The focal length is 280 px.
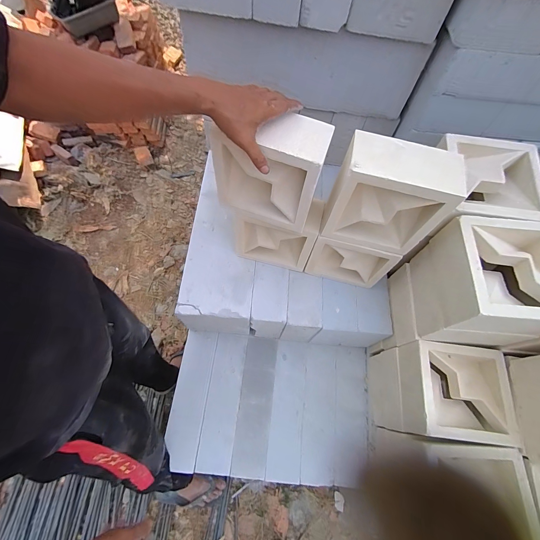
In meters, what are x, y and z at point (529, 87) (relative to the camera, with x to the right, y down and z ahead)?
(0.572, -0.400, 0.630)

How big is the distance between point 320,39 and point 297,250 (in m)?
0.48

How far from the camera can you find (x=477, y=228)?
1.701 ft

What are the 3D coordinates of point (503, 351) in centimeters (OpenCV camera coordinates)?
(52.5, 18.4, 62.0)

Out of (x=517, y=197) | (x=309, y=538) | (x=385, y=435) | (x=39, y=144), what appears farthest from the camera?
(x=39, y=144)

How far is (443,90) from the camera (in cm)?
66.0

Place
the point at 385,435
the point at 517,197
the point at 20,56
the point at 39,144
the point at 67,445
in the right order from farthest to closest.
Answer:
the point at 39,144 > the point at 385,435 > the point at 517,197 > the point at 67,445 > the point at 20,56

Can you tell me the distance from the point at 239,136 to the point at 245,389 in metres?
0.69

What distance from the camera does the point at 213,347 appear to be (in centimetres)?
88.5

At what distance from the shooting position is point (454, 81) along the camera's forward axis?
64.0 cm

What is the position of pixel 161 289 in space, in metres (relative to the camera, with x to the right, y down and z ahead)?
(-0.505, 0.095, 1.326)

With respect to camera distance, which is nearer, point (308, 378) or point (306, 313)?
point (306, 313)

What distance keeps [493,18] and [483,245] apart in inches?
16.59

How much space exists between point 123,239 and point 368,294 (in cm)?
118.4

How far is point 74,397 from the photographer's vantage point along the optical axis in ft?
1.15

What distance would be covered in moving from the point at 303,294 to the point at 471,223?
40.6cm

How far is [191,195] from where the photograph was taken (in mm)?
1555

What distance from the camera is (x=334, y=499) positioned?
3.328 ft

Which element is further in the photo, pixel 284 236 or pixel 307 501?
pixel 307 501

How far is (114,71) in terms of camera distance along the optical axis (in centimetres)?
35.1

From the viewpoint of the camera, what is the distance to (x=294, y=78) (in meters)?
0.76

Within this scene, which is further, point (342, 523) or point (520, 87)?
point (342, 523)

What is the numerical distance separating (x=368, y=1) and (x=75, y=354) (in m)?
0.81
